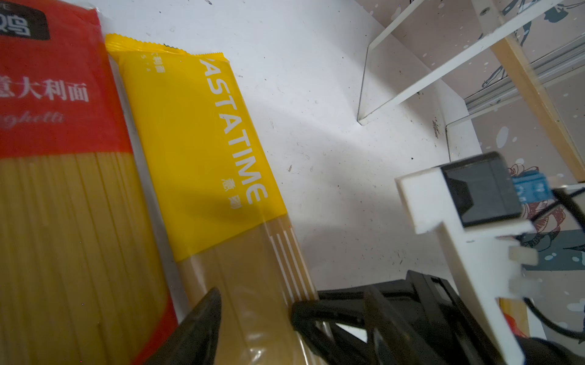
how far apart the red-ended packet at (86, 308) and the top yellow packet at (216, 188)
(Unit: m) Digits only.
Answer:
0.082
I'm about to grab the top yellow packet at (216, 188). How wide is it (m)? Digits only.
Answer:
0.078
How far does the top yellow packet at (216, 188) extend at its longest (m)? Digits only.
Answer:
0.150
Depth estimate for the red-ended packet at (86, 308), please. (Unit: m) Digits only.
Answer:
0.096
